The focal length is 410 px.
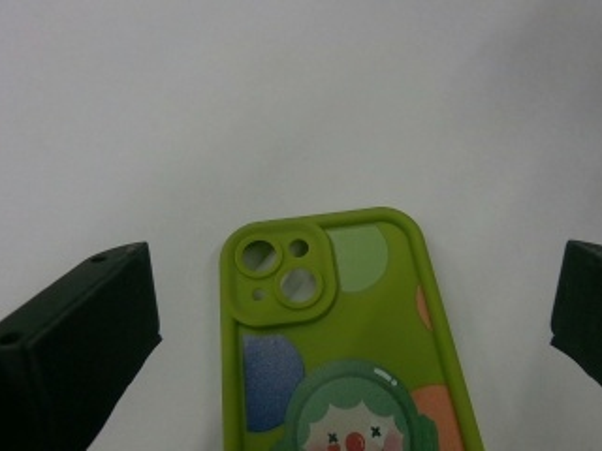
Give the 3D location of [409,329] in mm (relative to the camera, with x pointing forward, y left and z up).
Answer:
(135, -36, -35)

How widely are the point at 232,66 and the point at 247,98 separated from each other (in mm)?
27

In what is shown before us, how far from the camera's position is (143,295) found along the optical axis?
0.265 ft

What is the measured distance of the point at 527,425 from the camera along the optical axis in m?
0.130

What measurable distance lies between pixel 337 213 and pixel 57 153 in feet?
0.467

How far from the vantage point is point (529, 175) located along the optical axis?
0.179 meters

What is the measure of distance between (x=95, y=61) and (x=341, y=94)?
0.463ft

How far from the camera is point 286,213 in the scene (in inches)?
6.96

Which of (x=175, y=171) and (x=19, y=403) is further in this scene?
(x=175, y=171)

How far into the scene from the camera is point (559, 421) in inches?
5.11

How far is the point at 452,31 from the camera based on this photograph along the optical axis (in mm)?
231

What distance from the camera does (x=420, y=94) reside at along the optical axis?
208 mm

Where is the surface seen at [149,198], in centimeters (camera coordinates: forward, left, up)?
(18.5, 6.7, 1.2)

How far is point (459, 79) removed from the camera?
0.212 meters

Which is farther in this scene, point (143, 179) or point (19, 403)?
point (143, 179)

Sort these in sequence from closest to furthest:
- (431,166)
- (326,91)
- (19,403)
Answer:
(19,403), (431,166), (326,91)

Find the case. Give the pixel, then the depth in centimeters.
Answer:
(337, 329), 13.8 centimeters

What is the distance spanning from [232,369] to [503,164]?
0.146 m
